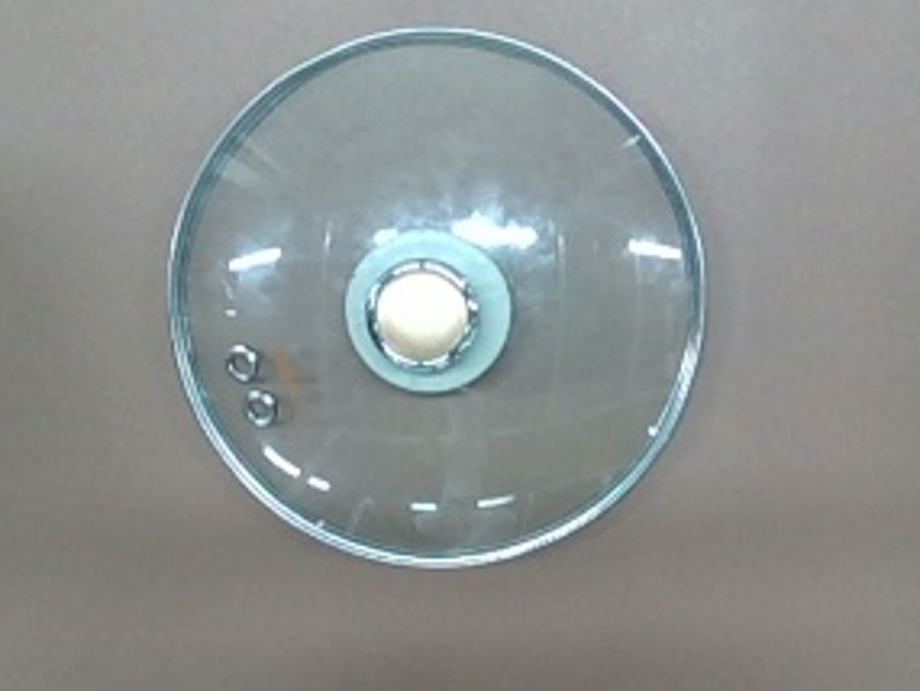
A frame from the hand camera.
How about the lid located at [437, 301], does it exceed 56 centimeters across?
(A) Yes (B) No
B

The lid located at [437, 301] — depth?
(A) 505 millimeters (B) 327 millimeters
A

